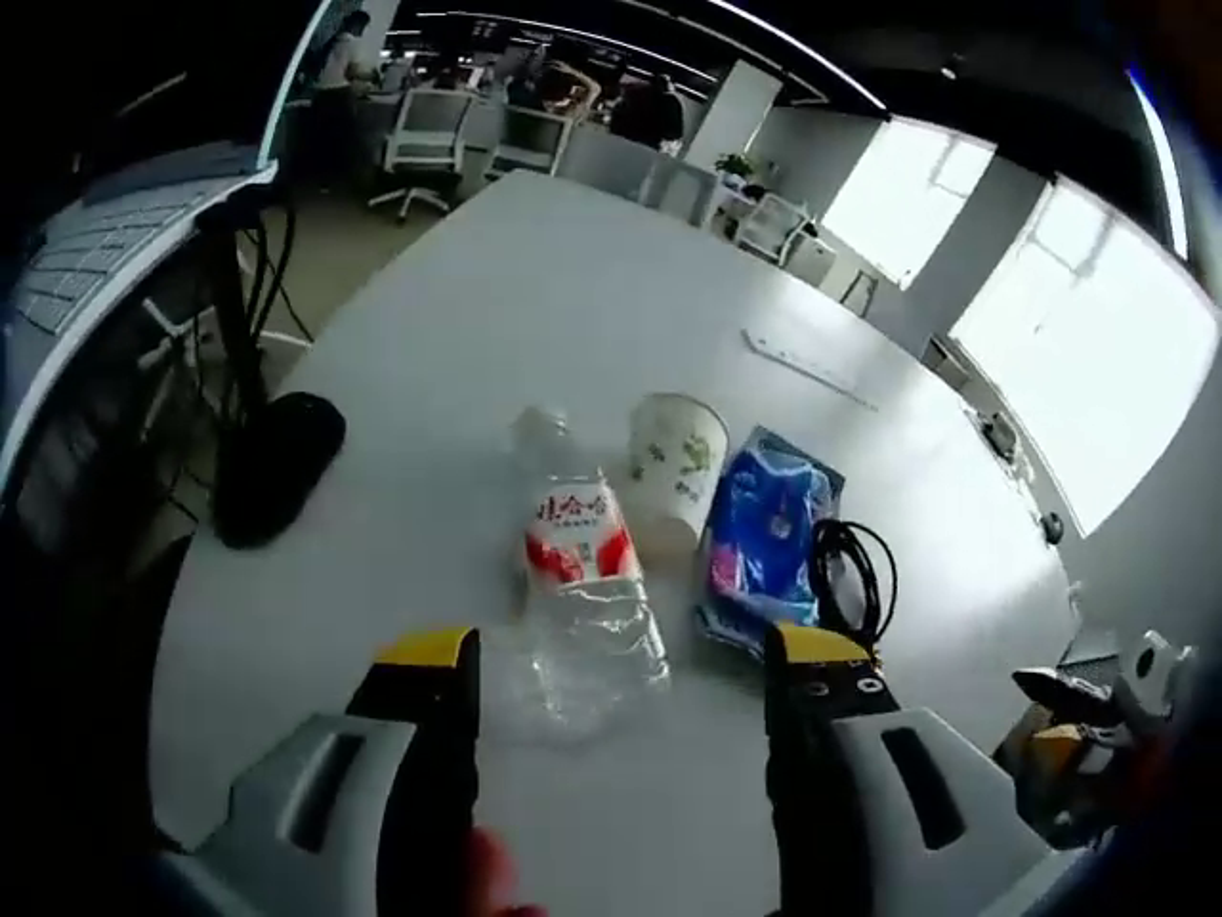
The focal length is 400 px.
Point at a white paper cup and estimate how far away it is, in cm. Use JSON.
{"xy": [680, 438], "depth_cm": 21.9}
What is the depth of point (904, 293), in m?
2.57
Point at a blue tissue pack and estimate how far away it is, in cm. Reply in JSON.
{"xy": [774, 491], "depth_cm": 28.0}
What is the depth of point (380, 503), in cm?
19.0
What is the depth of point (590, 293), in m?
0.43
